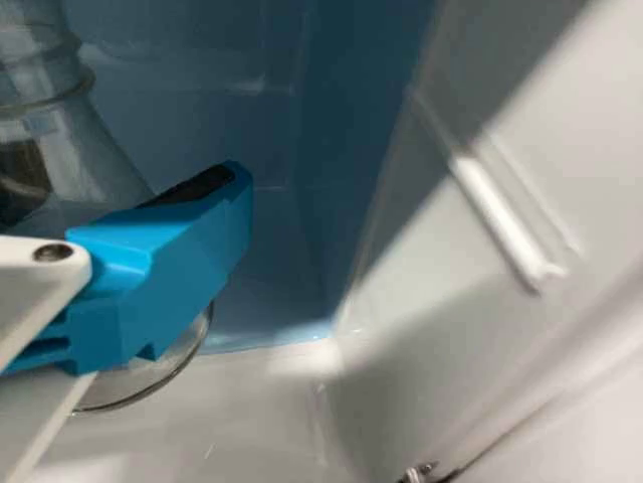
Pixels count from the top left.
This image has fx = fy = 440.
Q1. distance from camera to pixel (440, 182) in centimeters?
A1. 13.6 cm

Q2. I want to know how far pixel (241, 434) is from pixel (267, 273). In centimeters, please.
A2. 9.7 cm

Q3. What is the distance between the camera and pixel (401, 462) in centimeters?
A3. 18.1 cm

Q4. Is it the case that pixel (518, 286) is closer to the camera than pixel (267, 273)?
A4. yes

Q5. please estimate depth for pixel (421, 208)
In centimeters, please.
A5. 14.9 cm

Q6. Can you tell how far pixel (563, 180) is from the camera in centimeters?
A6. 9.2 cm

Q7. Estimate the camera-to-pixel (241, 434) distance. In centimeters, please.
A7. 21.8 cm

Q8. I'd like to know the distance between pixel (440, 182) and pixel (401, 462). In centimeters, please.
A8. 11.8 cm

